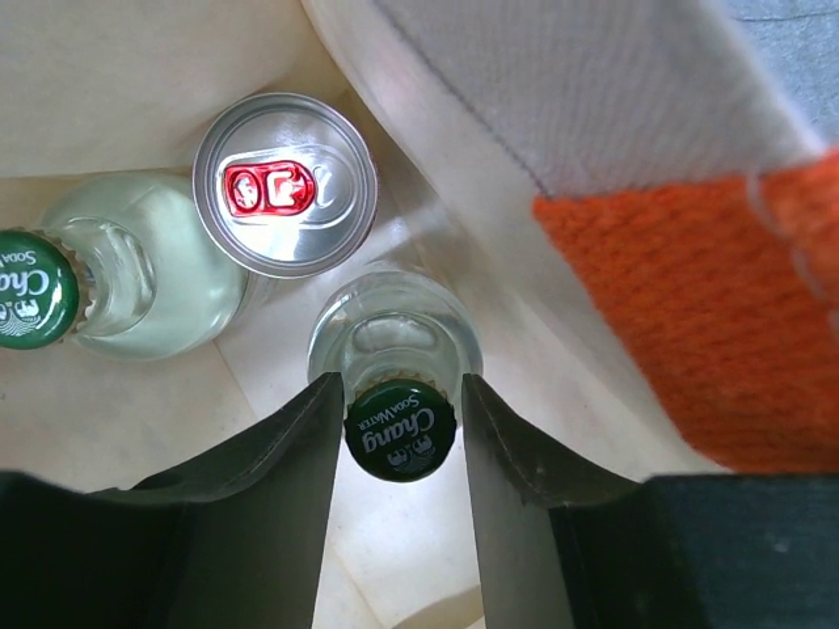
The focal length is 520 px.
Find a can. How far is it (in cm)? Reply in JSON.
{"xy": [283, 173], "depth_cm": 14.4}
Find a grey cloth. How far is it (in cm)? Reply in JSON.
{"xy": [793, 33], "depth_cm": 25.0}
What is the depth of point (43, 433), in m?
0.17
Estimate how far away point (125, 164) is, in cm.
12.8
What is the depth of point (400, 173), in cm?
27.2
